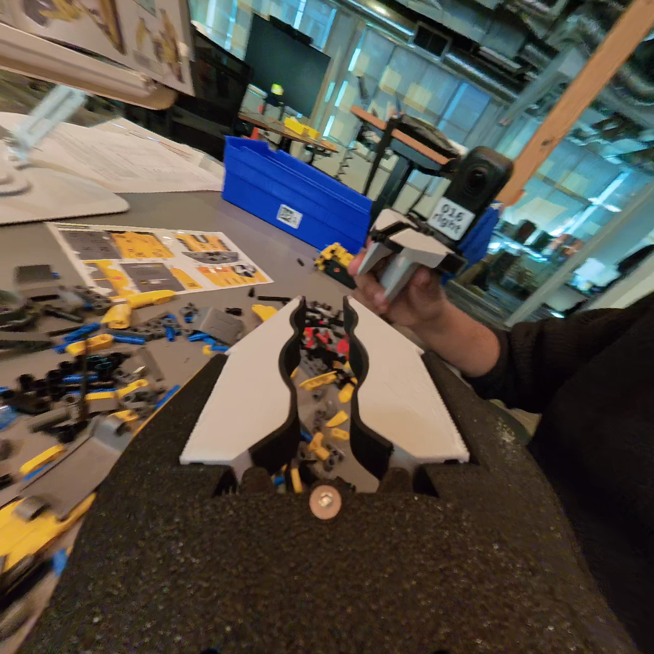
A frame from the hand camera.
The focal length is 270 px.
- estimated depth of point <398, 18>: 4.748 m.
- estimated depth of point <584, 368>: 0.306 m.
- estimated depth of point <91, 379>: 0.172 m.
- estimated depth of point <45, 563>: 0.113 m.
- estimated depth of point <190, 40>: 0.328 m.
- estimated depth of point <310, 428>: 0.223 m.
